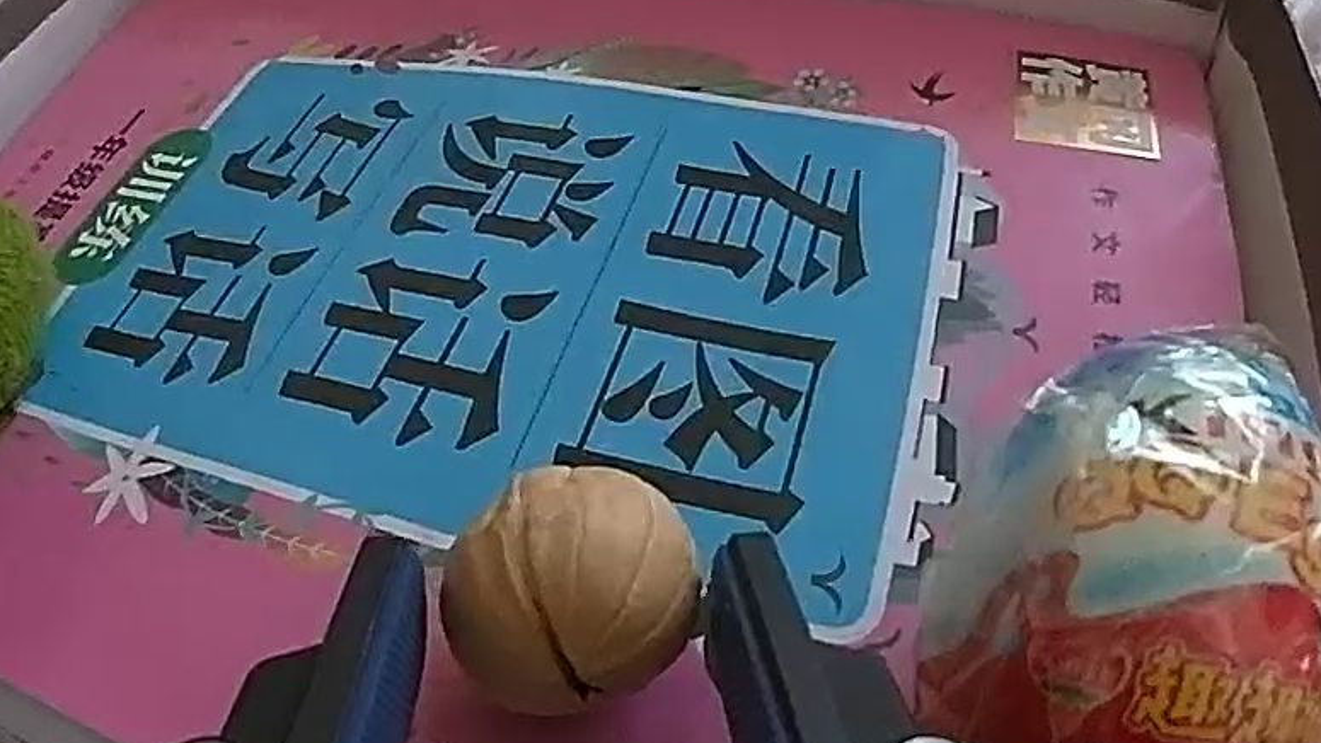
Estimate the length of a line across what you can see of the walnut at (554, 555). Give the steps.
Physical size ~ 2.8 cm
Endpoints: (519, 473), (614, 696)
Apparent size = sqrt((614 - 519)**2 + (696 - 473)**2) = 242 px
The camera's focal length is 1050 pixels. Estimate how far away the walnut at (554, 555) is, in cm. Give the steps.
Depth = focal length * physical size / apparent size = 1050 * 2.8 / 242 = 12.1 cm
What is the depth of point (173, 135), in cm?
23.7
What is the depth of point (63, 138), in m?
0.243
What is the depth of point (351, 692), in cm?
8.5
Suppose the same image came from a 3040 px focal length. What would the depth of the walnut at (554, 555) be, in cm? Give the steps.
Depth = focal length * physical size / apparent size = 3040 * 2.8 / 242 = 35.2 cm
